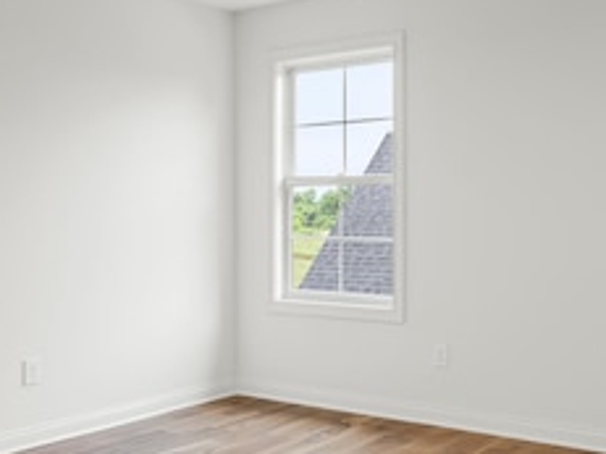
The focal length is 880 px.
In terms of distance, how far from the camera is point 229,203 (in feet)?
18.3

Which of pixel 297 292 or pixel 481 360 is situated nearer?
pixel 481 360

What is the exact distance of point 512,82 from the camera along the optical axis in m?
4.41

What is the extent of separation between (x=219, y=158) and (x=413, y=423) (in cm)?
201

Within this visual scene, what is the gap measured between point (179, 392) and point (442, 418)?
156 centimetres

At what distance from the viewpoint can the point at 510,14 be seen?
4.41 m

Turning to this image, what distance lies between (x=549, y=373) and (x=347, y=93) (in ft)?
6.64

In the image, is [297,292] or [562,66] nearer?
[562,66]

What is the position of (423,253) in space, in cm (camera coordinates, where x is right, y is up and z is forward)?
(66, -14, 475)

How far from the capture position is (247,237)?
5.55 metres

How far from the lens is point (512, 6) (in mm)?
4405

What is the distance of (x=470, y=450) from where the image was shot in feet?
13.8

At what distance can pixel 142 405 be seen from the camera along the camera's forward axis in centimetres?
494

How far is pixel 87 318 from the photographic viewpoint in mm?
4665

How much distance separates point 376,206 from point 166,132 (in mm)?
1291

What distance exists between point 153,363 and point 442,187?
6.29ft

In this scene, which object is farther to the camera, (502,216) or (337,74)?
(337,74)

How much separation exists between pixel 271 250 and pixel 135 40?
148 centimetres

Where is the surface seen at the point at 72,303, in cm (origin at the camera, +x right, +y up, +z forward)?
(-119, -39, 459)

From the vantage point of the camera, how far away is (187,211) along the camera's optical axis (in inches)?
208

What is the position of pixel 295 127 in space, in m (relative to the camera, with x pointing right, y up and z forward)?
(-0.04, 0.62, 5.48)
